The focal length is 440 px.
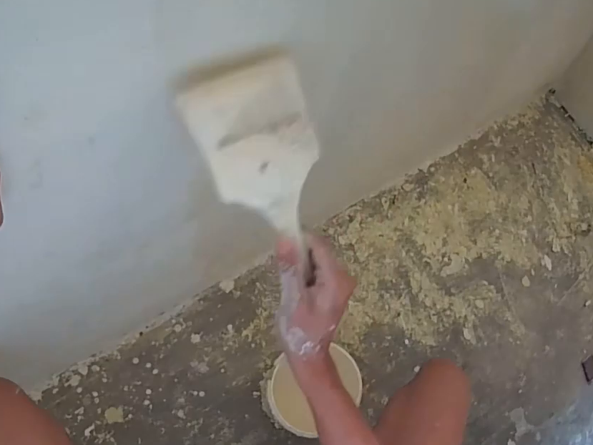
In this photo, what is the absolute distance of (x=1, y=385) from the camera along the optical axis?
388 mm

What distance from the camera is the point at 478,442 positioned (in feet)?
2.571

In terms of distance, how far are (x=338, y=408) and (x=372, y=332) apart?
487 mm

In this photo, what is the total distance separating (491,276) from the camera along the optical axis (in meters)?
0.941

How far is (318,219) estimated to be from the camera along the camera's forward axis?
2.937ft

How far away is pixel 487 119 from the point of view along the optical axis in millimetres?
1119

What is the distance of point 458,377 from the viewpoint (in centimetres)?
56.5

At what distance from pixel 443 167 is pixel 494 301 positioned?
0.335 metres

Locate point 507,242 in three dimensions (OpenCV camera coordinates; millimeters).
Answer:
(520, 28, 988)

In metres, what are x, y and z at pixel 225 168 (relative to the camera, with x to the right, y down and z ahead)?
(-0.050, -0.040, 0.317)

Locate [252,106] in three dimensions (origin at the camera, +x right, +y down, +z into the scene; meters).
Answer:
(-0.029, -0.086, 0.318)

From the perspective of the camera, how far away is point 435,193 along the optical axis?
3.261 feet

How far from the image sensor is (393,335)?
0.840 meters

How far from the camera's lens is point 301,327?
13.76 inches
